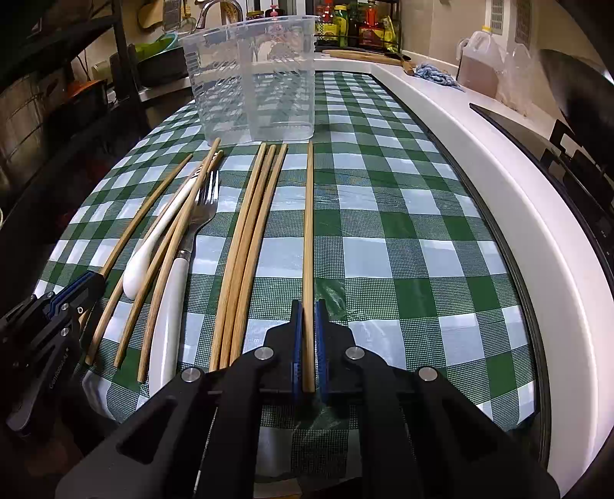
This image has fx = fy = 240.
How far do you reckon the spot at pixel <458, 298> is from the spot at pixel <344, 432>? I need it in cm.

10.9

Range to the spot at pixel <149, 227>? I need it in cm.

17.7

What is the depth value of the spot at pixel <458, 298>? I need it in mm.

130

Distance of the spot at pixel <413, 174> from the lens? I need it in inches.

8.4

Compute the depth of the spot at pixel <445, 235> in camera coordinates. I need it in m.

0.163

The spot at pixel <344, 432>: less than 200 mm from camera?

yes

